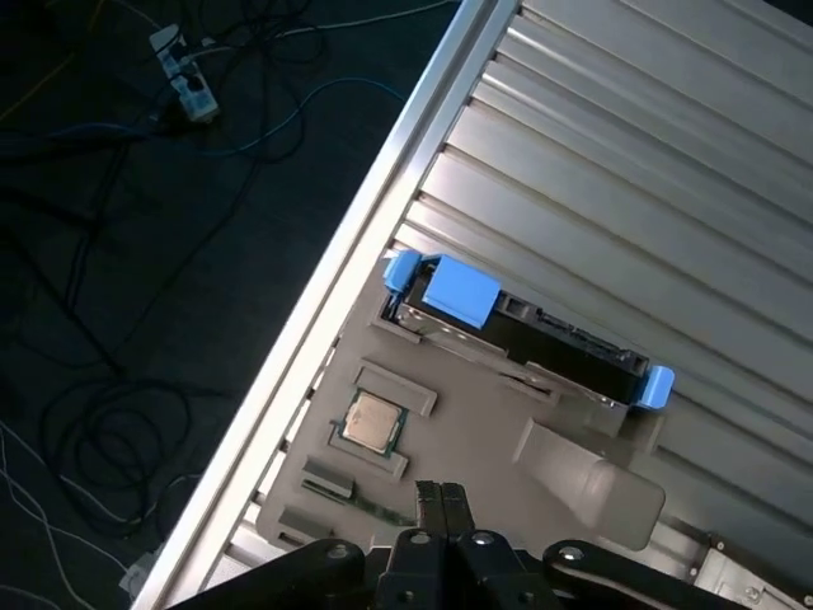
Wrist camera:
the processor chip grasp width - 3.7 cm.
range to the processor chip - 33.3 cm.
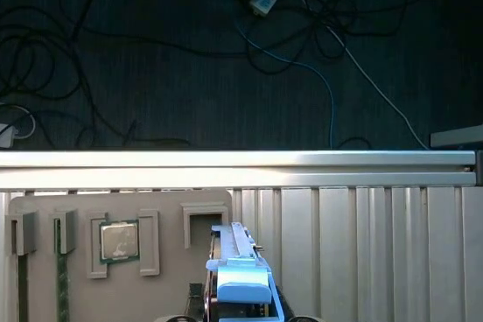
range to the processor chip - 31.6 cm.
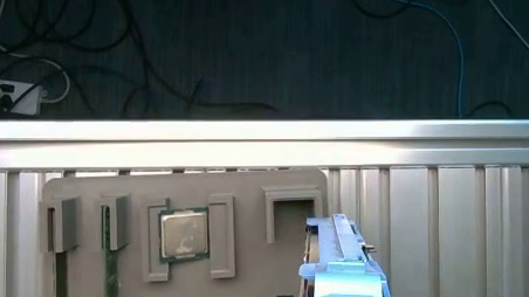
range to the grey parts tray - 33.0 cm.
